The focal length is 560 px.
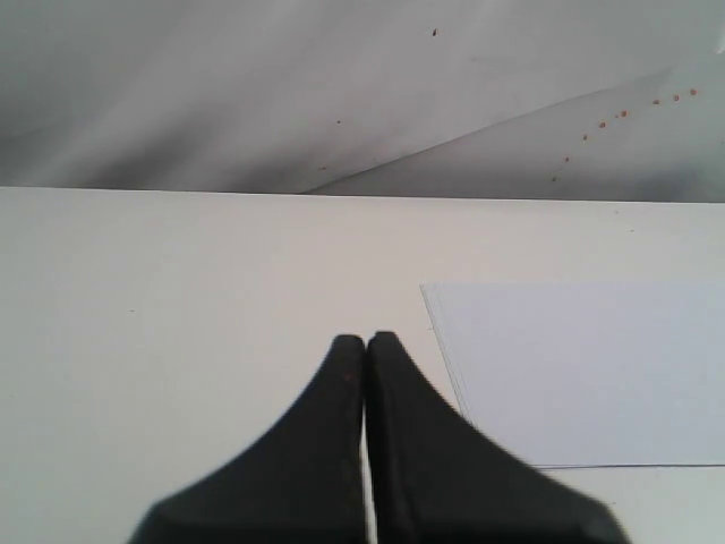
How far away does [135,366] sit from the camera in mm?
423

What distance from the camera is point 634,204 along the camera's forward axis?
2.410 feet

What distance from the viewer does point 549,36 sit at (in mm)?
705

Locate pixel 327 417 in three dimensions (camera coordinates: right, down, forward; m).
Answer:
(-0.005, 0.025, 0.081)

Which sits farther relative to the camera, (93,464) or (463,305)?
(463,305)

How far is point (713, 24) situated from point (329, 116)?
0.494 meters

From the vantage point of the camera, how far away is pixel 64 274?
52.9 cm

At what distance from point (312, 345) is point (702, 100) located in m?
0.653

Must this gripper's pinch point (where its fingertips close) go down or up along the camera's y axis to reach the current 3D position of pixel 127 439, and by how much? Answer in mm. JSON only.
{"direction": "down", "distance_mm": 92}

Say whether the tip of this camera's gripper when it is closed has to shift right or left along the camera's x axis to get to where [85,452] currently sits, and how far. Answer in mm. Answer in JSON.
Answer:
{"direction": "left", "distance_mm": 174}

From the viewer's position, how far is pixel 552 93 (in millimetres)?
750

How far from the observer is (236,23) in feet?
2.235

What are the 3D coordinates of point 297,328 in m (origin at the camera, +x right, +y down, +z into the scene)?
(-0.053, 0.069, 0.471)

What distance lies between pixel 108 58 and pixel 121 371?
45.4 centimetres

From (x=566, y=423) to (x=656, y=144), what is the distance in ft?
1.826

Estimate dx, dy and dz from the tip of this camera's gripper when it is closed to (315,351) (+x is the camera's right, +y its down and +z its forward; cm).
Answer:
(-3.8, 5.2, 32.6)

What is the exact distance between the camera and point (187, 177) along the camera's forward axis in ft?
2.648

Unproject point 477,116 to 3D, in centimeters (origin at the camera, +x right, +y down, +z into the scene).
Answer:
(16.0, -17.9, 76.5)

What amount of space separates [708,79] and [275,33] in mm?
569

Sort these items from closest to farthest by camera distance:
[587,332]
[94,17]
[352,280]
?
[587,332] < [352,280] < [94,17]

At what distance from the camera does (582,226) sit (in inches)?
26.43

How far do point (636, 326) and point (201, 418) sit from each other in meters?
0.372

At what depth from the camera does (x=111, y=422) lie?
37.6cm

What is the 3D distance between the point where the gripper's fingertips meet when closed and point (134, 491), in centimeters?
27.6

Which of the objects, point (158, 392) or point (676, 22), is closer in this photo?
point (158, 392)

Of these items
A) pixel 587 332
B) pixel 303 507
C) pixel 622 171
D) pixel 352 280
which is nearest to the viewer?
pixel 303 507

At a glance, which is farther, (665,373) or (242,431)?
(665,373)
